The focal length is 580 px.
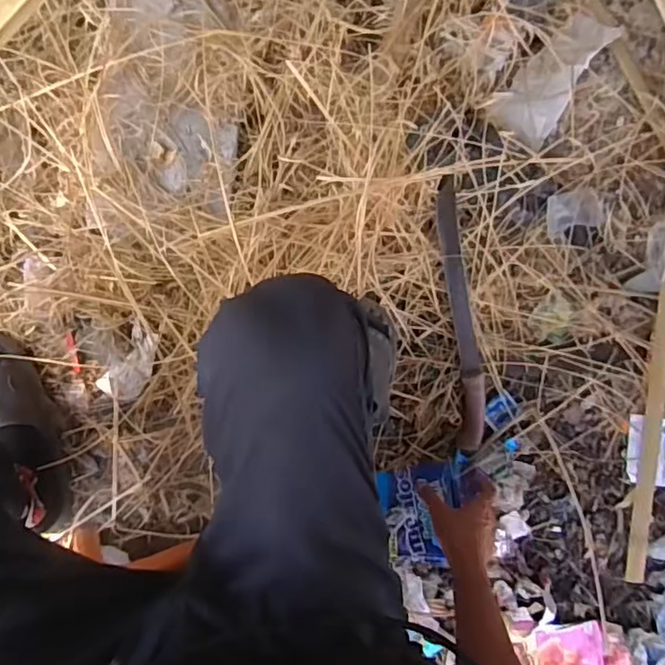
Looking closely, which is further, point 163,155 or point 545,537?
point 545,537

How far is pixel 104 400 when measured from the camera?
790 millimetres

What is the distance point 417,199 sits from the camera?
857 mm

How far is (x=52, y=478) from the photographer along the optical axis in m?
0.755

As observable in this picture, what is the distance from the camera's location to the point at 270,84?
2.563 ft

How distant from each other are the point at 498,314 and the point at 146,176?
1.833ft

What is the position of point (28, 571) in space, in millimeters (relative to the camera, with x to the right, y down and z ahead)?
(-242, 189, 429)

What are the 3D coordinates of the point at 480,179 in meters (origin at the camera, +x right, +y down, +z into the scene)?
(0.211, -0.225, 0.884)

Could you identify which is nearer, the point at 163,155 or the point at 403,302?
the point at 163,155

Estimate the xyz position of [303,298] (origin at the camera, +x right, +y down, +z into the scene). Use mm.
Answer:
(-23, -22, 393)

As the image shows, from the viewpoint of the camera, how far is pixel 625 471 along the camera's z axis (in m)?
0.940

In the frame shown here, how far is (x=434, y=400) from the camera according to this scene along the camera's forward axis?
0.909 metres

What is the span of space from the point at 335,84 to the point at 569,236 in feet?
1.460

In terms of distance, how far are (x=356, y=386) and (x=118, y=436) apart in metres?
0.512

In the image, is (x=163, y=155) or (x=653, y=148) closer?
(x=163, y=155)

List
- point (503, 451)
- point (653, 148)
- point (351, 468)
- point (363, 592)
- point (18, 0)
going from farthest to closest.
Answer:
point (653, 148) → point (503, 451) → point (363, 592) → point (351, 468) → point (18, 0)

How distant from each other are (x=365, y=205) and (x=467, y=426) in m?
0.377

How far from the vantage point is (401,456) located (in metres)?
0.890

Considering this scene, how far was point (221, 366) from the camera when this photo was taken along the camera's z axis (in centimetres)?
38.6

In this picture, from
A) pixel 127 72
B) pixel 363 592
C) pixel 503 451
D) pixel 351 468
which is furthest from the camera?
pixel 503 451

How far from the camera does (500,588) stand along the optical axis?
0.873 metres

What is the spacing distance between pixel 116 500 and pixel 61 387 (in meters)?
0.181

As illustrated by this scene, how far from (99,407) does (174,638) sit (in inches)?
15.95
